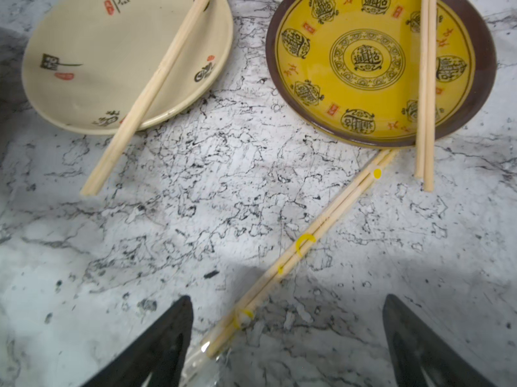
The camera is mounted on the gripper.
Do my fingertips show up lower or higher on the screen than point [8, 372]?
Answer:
In the frame, the fingertips appear higher than point [8, 372].
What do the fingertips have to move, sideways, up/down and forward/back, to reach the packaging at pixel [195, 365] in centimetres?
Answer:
Approximately 4.9 cm left, 4.0 cm down and 0.1 cm back.
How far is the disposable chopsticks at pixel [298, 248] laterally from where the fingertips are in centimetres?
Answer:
Best guess: 0.5 cm right.
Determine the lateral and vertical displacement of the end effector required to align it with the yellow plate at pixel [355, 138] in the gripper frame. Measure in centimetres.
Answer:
The alignment correction needed for the yellow plate at pixel [355, 138] in the end effector's frame is 3.9 cm right and 5.4 cm up.
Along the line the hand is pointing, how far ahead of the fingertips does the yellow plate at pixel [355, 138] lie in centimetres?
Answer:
Roughly 6.8 cm ahead of the tips.
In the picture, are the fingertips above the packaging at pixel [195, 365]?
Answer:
Yes.
